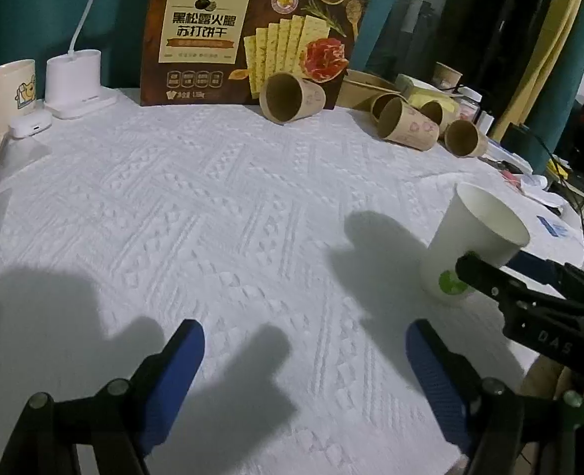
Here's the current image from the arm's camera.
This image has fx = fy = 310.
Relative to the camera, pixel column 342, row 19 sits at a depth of 0.394 m.
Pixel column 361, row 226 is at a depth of 0.279 m.
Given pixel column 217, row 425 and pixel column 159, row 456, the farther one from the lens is pixel column 217, row 425.
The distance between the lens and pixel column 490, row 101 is 0.965 m.
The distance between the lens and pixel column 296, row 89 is 0.407 m.
